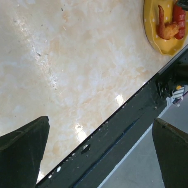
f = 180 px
hmm, the yellow dotted plate seen at (150, 16)... left of my hand or right? Should be right.
Along the viewing direction, how far away is the yellow dotted plate seen at (150, 16)? Looks like 15.1 in.
